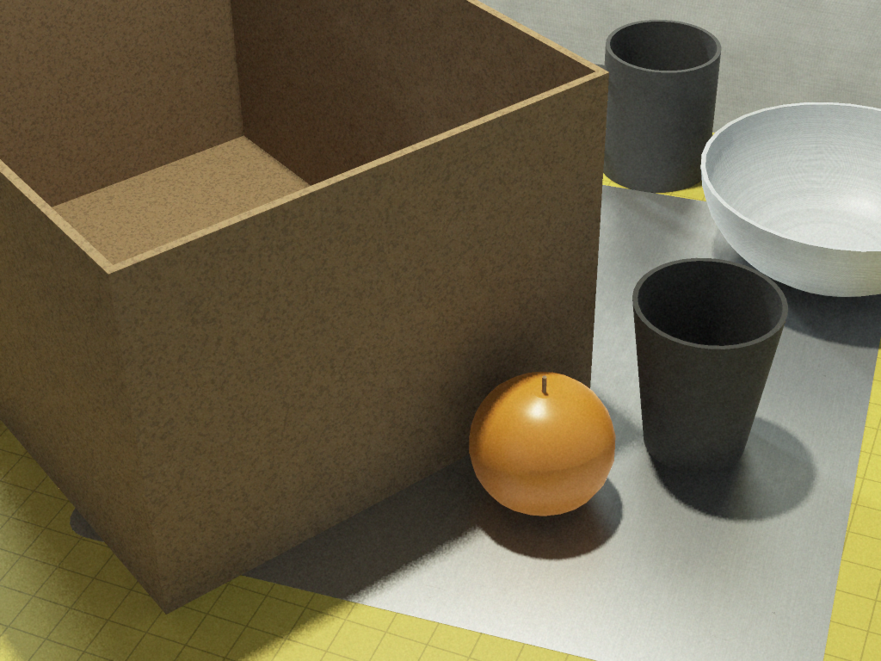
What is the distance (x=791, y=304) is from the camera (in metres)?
1.047

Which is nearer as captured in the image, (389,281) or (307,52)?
(389,281)

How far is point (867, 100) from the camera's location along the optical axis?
4.774 feet

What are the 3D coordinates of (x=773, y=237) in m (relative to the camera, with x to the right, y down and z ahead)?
(0.209, -0.059, 0.990)

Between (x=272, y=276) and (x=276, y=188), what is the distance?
1.339ft

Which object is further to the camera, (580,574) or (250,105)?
(250,105)

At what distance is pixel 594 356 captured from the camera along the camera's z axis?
1.005 meters

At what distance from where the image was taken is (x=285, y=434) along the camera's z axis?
0.824 metres

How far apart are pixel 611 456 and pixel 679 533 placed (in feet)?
0.196

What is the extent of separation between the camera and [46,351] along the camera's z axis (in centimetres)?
82.7

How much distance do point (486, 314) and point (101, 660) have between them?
276 mm

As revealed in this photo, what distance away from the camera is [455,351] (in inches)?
34.57

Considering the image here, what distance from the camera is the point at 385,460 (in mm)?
886

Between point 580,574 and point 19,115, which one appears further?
point 19,115

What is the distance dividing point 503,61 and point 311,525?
0.939 ft

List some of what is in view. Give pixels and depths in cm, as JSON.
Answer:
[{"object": "cup", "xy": [700, 379], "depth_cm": 86.3}]

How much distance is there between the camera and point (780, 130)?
1.123 m

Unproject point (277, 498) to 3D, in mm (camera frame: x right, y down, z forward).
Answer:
(-87, 90, 845)
